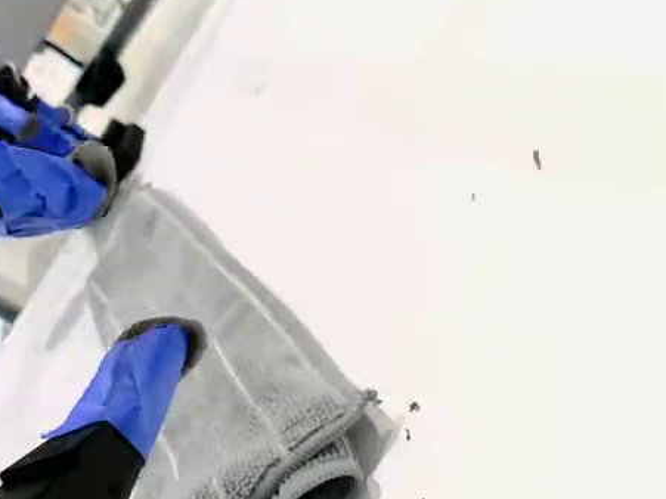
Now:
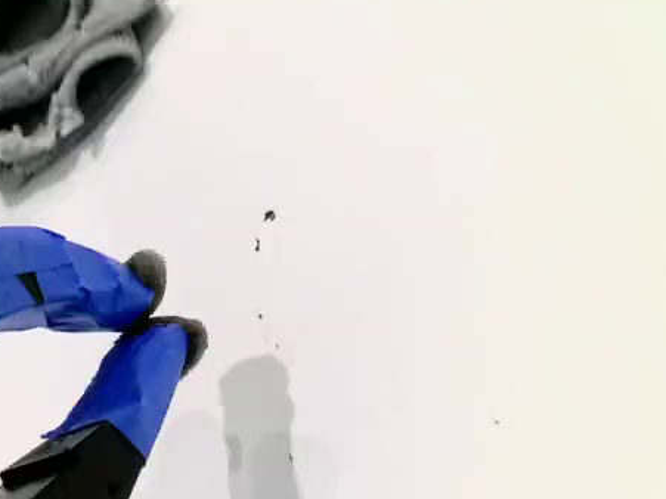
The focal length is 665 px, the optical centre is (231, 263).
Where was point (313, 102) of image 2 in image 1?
[441, 325]
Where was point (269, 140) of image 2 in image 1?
[406, 359]
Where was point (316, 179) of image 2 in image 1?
[455, 389]
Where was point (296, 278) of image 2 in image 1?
[451, 479]
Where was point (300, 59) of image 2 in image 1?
[423, 291]
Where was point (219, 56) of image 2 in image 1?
[349, 293]
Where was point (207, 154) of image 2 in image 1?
[350, 374]
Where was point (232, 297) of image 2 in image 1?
out of view
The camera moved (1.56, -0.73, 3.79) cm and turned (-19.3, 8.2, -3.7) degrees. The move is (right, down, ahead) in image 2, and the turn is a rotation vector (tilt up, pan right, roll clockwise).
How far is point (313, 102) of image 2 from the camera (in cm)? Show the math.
Match in image 1: (441, 325)
Lens distortion: small
Without the rotation = (441, 325) rotated by (19.3, -8.2, 3.7) degrees = (346, 110)
Parallax in x = 346 - 313 = 33 px
Pixels from centre = 346 - 231 = 115 px
Depth = (focal length · move right - pixels from centre · move ahead) / parallax = (665 · 1.56 - 115 · 3.79) / 33 = (1037.4 - 435.85) / 33 = 601.55 / 33 = 18.2 cm
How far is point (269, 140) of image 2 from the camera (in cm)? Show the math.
Match in image 1: (406, 359)
Lens distortion: small
Without the rotation = (406, 359) rotated by (19.3, -8.2, 3.7) degrees = (308, 141)
Parallax in x = 308 - 269 = 39 px
Pixels from centre = 308 - 231 = 77 px
Depth = (focal length · move right - pixels from centre · move ahead) / parallax = (665 · 1.56 - 77 · 3.79) / 39 = (1037.4 - 291.83) / 39 = 745.57 / 39 = 19.1 cm
